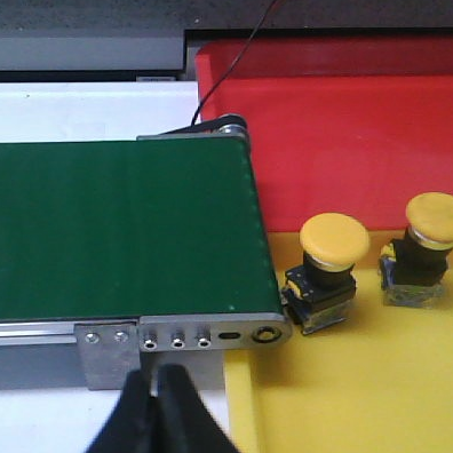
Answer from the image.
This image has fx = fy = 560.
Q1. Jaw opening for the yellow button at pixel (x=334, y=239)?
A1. around 3.7 cm

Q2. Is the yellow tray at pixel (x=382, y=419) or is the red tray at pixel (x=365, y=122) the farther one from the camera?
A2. the red tray

